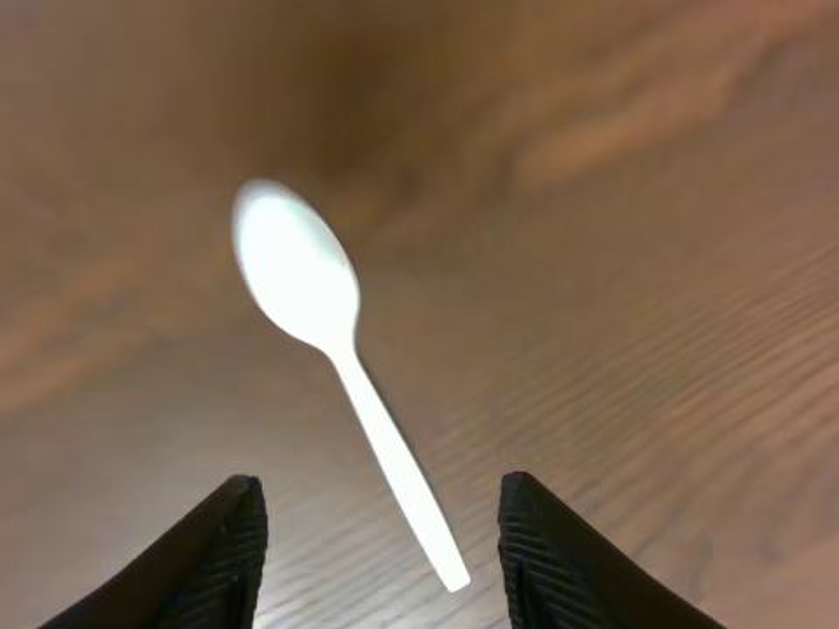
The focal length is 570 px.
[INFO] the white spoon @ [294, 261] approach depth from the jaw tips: 12.6 cm
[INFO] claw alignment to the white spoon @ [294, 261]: Left 2.9 cm and up 0.1 cm
